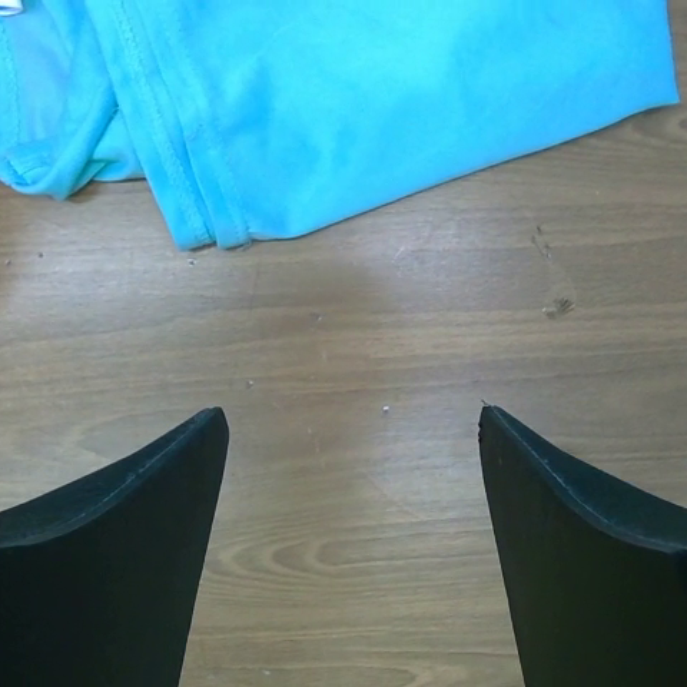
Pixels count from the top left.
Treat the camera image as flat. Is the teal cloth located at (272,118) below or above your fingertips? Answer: Above.
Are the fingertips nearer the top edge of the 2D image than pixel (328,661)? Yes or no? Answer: Yes.
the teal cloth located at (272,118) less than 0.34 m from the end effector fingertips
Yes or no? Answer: Yes.
